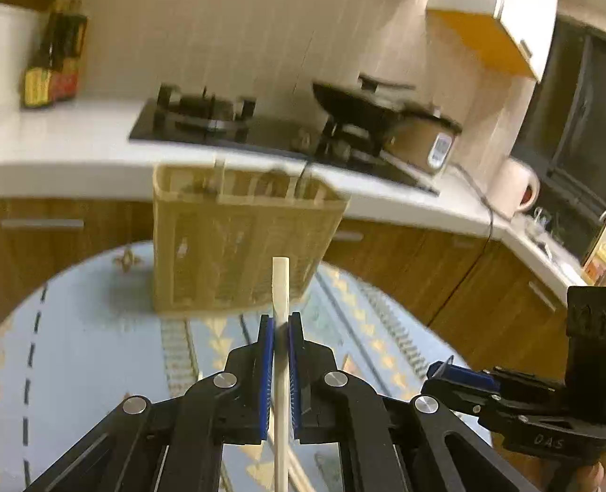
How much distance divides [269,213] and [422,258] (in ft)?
1.963

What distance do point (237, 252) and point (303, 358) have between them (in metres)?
0.183

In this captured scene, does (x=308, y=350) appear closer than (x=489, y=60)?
Yes

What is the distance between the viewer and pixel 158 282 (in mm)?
251

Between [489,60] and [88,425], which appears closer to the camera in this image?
[88,425]

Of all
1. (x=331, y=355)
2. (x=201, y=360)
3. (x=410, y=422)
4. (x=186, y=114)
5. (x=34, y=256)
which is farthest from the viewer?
(x=186, y=114)

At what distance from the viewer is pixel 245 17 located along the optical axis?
0.678 metres

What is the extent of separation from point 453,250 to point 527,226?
2.125 feet

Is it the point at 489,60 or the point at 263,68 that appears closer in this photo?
the point at 263,68

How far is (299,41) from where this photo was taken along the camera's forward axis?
0.790 metres

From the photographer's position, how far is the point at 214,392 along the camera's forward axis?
0.072m

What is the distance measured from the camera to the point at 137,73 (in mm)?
649

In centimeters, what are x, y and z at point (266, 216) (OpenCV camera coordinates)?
(-3.1, -2.6, 24.8)

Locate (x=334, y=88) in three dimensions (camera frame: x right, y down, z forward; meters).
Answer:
(0.083, -0.390, 0.641)

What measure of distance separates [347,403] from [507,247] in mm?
1066

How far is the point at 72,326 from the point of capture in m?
0.218

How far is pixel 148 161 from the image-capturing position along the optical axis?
0.314 metres

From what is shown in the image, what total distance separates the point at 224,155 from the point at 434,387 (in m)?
0.391

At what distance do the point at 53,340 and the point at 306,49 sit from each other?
1.014 m

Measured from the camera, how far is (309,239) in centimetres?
29.4

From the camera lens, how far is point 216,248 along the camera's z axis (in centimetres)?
24.9

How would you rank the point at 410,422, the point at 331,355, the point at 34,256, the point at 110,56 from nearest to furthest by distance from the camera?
1. the point at 410,422
2. the point at 331,355
3. the point at 34,256
4. the point at 110,56

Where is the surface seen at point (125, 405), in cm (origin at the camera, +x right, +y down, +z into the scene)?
(-4.8, 4.4, 6.0)
